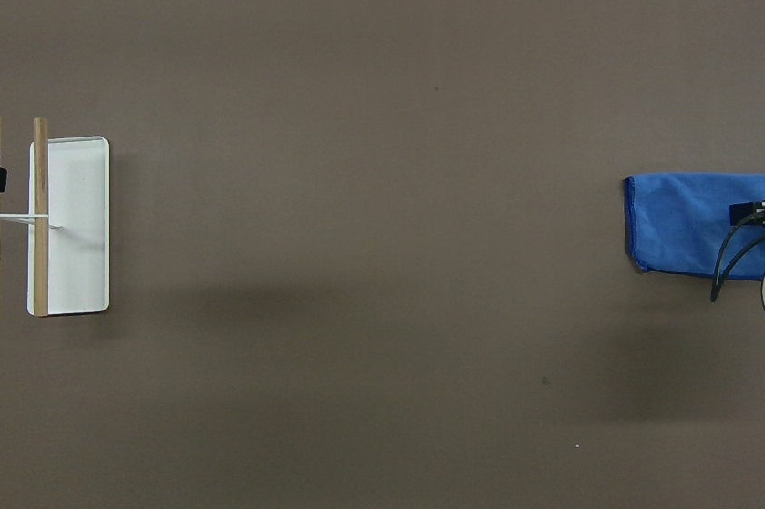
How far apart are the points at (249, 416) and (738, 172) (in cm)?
74.3
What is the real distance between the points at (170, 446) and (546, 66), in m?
0.723
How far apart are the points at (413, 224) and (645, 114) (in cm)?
36.0
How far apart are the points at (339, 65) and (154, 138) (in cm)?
27.9
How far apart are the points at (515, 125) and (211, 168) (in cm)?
42.8
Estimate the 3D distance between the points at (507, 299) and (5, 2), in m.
0.823
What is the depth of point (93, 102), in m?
0.877
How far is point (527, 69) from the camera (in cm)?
88.2
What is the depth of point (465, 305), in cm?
84.1
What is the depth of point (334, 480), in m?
0.816
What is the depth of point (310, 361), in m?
0.840
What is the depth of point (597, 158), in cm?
87.0
